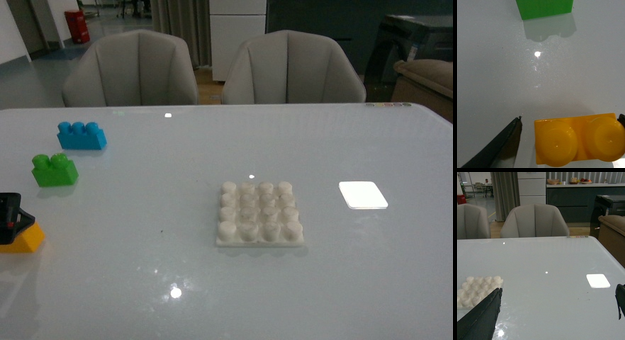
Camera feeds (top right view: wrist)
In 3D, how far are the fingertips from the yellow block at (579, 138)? About 18 mm.
